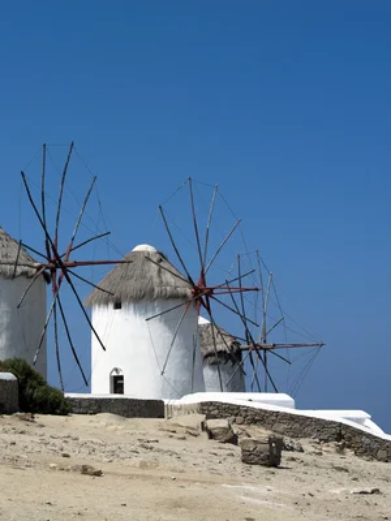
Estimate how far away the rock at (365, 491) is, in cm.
1436.7
